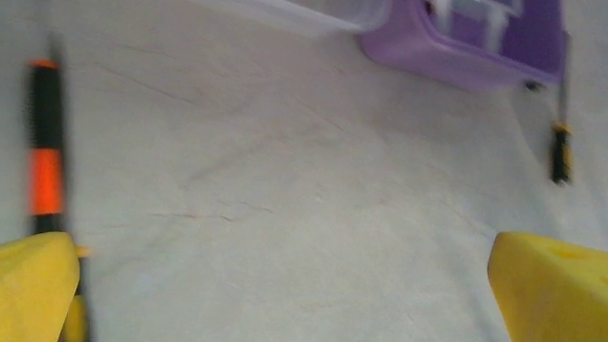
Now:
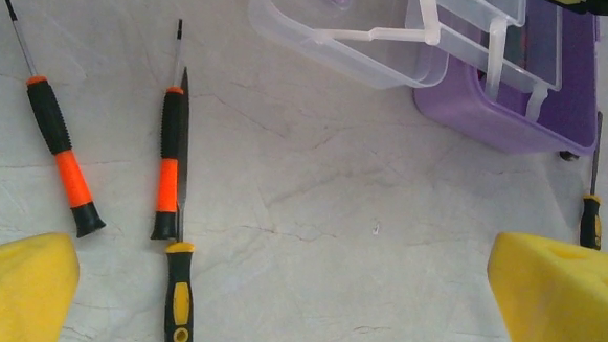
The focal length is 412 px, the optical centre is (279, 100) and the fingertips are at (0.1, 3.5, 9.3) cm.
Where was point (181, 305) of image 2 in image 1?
[73, 324]
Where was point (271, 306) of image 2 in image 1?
[198, 301]
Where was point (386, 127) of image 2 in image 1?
[324, 78]
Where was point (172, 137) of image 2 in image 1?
[46, 122]
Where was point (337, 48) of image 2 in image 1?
out of view
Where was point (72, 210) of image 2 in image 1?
out of view
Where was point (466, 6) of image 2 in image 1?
out of view
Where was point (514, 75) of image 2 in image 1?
[466, 2]
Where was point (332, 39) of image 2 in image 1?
out of view
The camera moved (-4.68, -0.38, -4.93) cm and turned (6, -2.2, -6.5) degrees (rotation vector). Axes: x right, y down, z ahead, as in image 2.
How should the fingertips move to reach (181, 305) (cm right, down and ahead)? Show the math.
Match in image 1: (73, 324)
Lens distortion: small
Without the rotation = (73, 324) rotated by (-6, 2.2, 6.5) degrees = (53, 352)
Shift in x = 53 - 181 = -128 px
Pixels from centre = 53 - 279 = -226 px
Depth = (focal length * move right - pixels from centre * move ahead) / shift = (412 * (-4.68) - (-226) * (-4.93)) / (-128) = (-1928.16 - 1114.18) / (-128) = -3042.34 / (-128) = 23.8 cm
Right of the camera ~ -5.8 cm
Down from the camera ~ 12.0 cm
Offset = (right, down, depth) - fingertips = (-5.8, 12.0, 23.8) - (0.1, 3.5, 9.3) = (-5.9, 8.5, 14.5) cm
Between the fingers? no
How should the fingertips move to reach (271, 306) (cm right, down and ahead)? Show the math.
Match in image 1: (198, 301)
Lens distortion: small
Without the rotation = (198, 301) rotated by (-6, 2.2, 6.5) degrees = (184, 345)
Shift in x = 184 - 271 = -87 px
Pixels from centre = 184 - 279 = -95 px
Depth = (focal length * move right - pixels from centre * move ahead) / shift = (412 * (-4.68) - (-95) * (-4.93)) / (-87) = (-1928.16 - 468.35) / (-87) = -2396.51 / (-87) = 27.5 cm
Right of the camera = (x - centre x) * depth / focal length = (271 - 279) * 27.5 / 412 = -0.5 cm
Down from the camera = (y - centre y) * depth / focal length = (306 - 100) * 27.5 / 412 = 13.8 cm
Offset = (right, down, depth) - fingertips = (-0.5, 13.8, 27.5) - (0.1, 3.5, 9.3) = (-0.6, 10.3, 18.2) cm
Between the fingers? no
